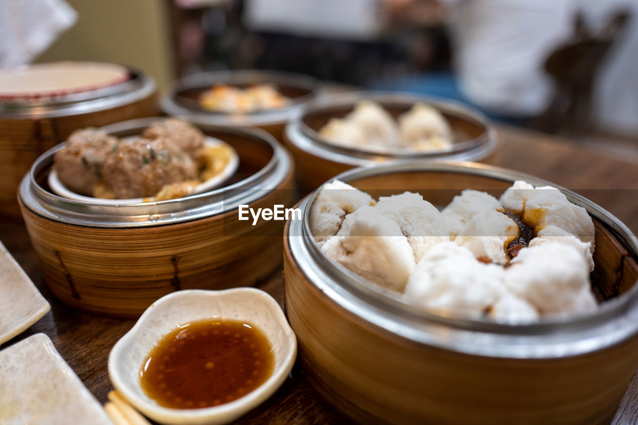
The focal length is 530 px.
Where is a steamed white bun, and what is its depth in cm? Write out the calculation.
Pixel: (455, 281)
Endpoints: (410, 276), (503, 286)
Span in pixels = √((503 − 410)² + (286 − 276)²) = 94 px
Physical span ≈ 4.4 cm
Distance = focal length × physical span / span in pixels = 530 × 4.4 / 94 = 24.8 cm
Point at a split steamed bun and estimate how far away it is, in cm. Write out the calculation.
Pixel: (551, 279)
Endpoints: (510, 263), (595, 300)
Span in pixels = √((595 − 510)² + (300 − 263)²) = 93 px
Physical span ≈ 4.3 cm
Distance = focal length × physical span / span in pixels = 530 × 4.3 / 93 = 24.5 cm
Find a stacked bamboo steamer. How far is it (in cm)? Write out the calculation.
Pixel: (159, 231)
Endpoints: (38, 256), (291, 202)
Span in pixels = √((291 − 38)² + (256 − 202)²) = 259 px
Physical span ≈ 16.7 cm
Distance = focal length × physical span / span in pixels = 530 × 16.7 / 259 = 34.2 cm
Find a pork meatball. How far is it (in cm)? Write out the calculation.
Pixel: (147, 167)
Endpoints: (104, 174), (193, 160)
Span in pixels = √((193 − 104)² + (174 − 160)²) = 90 px
Physical span ≈ 6.4 cm
Distance = focal length × physical span / span in pixels = 530 × 6.4 / 90 = 37.7 cm
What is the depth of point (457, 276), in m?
0.245
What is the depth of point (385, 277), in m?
0.278
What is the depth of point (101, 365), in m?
0.317
